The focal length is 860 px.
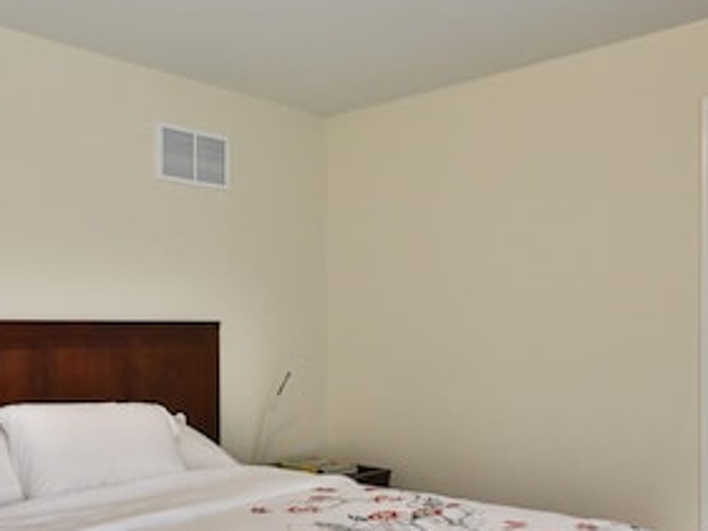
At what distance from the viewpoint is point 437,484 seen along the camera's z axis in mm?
3830

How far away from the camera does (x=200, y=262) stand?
3773 mm

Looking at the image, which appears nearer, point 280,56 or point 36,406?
point 36,406

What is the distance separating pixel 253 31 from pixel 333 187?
4.22 ft

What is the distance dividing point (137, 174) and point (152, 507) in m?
1.54

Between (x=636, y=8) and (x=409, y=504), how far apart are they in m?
1.85

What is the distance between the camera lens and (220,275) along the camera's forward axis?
12.6 ft

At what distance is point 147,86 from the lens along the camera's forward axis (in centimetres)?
361

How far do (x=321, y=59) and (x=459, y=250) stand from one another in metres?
1.01

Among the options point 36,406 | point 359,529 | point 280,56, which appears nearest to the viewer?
point 359,529

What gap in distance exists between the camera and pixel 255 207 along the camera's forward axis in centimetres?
405

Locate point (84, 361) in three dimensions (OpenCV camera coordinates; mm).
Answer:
(-1027, 368, 3206)

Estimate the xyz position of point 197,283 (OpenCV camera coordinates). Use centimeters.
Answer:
(-69, 9, 375)

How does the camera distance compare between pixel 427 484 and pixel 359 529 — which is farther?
pixel 427 484

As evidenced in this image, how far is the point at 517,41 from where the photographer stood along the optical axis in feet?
11.0

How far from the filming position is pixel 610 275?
336 centimetres

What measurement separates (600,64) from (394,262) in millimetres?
1253

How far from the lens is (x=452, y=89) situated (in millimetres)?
3915

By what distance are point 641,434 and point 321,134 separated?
217 centimetres

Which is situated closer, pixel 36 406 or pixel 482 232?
pixel 36 406

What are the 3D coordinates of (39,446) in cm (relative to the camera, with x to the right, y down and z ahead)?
(-103, 59, 271)

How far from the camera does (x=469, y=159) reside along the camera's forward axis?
12.6ft

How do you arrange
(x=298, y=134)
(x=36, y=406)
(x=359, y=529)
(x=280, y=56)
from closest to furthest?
(x=359, y=529) → (x=36, y=406) → (x=280, y=56) → (x=298, y=134)
